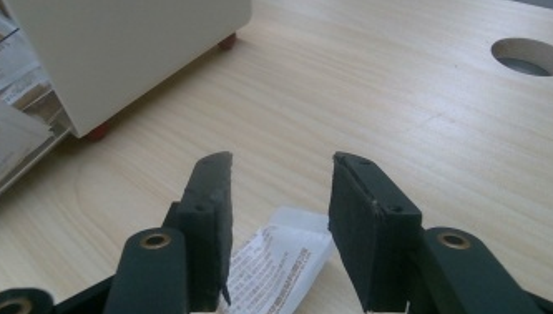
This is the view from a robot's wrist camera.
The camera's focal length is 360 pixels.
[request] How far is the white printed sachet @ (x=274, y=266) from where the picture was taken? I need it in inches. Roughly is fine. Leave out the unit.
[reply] 6
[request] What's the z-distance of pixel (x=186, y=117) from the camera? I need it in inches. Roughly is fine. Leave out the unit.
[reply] 9
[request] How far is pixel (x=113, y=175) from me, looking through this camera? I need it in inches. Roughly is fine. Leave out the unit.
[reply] 8
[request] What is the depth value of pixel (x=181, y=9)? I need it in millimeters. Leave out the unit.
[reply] 211
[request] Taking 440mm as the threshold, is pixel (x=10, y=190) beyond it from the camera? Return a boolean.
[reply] false
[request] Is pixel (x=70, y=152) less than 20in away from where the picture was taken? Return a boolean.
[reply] true
